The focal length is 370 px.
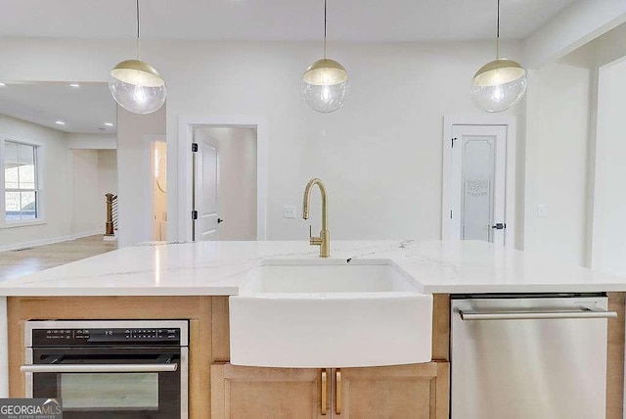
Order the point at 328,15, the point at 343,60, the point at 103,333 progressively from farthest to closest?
the point at 343,60 → the point at 328,15 → the point at 103,333

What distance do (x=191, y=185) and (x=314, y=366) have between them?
3062mm

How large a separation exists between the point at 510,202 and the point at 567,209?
1.92ft

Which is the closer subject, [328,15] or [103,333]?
[103,333]

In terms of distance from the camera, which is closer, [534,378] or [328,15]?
[534,378]

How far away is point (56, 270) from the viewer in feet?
4.64

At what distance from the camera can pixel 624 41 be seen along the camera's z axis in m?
3.29

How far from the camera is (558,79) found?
3686 millimetres

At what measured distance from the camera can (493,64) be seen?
2072mm

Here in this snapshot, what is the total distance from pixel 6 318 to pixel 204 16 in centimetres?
288

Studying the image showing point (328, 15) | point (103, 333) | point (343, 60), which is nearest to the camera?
point (103, 333)

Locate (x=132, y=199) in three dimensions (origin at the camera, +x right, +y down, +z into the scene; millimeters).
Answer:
(-2555, -145, 5227)

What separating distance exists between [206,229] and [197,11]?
215 centimetres

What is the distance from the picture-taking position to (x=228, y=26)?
3.42 metres

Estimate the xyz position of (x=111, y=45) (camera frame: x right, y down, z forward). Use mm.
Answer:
(-2011, -1631, 3676)

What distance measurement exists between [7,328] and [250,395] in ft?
2.63

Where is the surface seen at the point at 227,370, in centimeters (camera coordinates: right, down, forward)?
(-28, 52, 120)

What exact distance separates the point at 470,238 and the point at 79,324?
3517 millimetres

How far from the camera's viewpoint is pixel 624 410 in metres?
1.25

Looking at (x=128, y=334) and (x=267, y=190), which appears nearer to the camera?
(x=128, y=334)

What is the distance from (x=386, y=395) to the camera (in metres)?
1.22

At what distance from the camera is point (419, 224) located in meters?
3.82

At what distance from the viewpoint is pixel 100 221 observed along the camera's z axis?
10008mm
